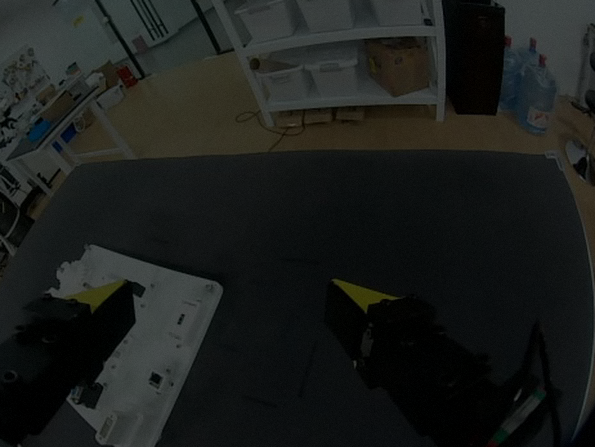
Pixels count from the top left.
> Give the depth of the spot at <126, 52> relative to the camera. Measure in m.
2.41
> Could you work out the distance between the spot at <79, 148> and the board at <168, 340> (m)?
3.14
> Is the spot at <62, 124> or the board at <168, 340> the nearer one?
board at <168, 340>
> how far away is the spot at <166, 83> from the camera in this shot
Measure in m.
2.61
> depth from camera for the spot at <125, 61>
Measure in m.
2.55
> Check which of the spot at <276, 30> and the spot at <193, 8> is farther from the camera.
spot at <193, 8>
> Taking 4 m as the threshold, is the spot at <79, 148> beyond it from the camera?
no
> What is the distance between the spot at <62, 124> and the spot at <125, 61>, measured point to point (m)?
2.22
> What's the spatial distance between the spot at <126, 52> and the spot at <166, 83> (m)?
0.79
